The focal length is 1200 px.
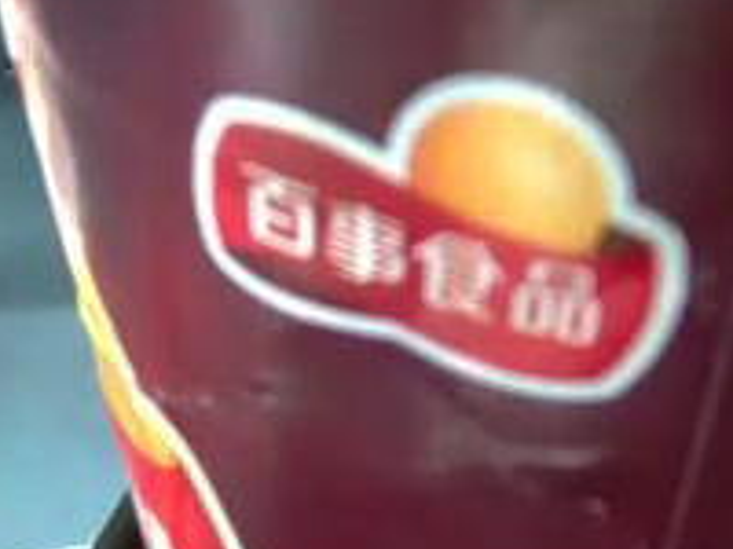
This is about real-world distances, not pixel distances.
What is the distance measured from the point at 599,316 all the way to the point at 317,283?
0.01m

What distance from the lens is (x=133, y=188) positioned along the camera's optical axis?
0.05 metres

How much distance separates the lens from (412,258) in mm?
45

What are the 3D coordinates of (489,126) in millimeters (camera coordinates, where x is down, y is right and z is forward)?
(-5, 4, 41)

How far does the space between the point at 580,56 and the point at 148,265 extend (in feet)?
0.07

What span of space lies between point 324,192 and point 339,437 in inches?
0.45

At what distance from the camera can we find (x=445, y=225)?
0.04 meters

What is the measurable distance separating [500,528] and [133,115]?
22mm

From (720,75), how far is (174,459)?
32mm

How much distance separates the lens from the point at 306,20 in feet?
0.14

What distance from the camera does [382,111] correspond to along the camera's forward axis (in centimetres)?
4.2

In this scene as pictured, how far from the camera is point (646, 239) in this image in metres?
0.04

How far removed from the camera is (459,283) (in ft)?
0.15

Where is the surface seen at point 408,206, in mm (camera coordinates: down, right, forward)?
(-2, 1, 44)

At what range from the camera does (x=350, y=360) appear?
0.158 feet

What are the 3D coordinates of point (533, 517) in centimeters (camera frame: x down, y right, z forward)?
(1.0, 0.7, 4.9)

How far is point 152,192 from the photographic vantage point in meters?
0.05
